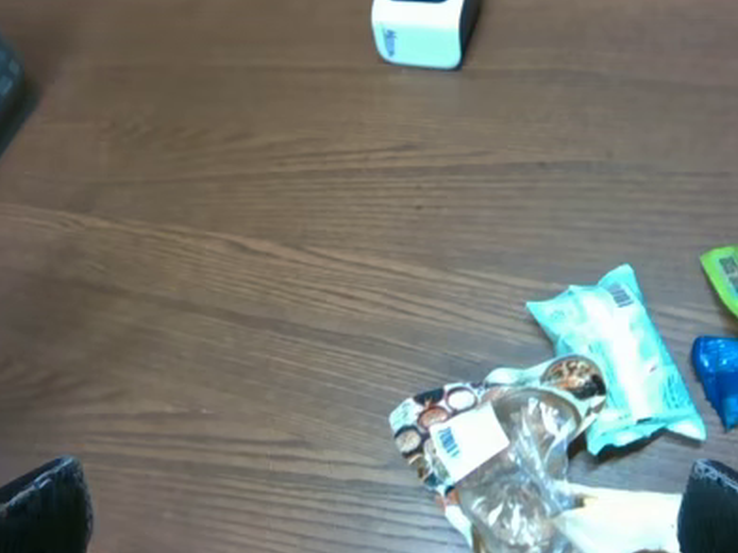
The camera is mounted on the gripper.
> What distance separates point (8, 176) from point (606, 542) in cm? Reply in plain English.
My estimate is 71.7 cm.
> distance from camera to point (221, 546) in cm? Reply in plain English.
46.3 cm or so.
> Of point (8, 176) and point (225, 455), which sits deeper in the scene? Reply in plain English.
Point (8, 176) is deeper.
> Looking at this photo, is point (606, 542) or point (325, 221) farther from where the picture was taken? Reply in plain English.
point (325, 221)
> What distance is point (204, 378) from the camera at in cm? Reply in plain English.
Maybe 52.9 cm.
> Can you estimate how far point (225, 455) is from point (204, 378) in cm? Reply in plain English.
It comes to 7.1 cm.
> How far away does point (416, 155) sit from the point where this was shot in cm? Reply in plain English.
I'd estimate 57.2 cm.
